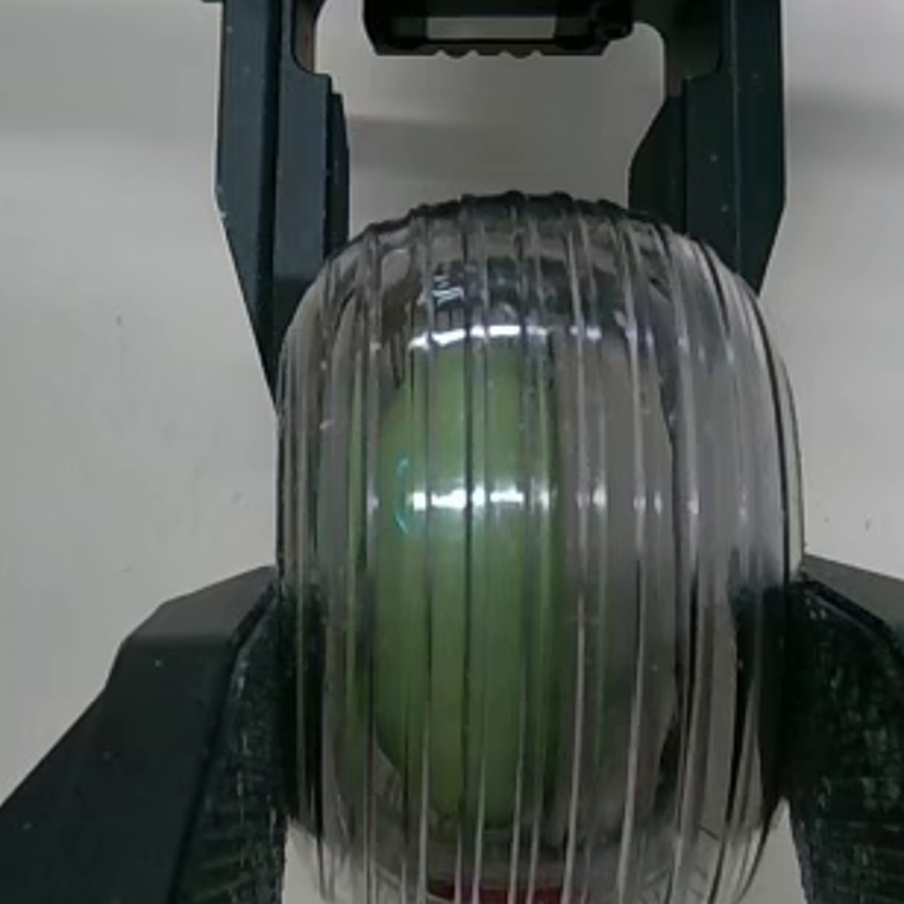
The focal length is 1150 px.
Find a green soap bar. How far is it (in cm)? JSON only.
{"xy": [462, 570], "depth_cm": 8.3}
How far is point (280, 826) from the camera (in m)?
0.089
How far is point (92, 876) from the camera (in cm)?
6.2
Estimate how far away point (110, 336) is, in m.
0.195
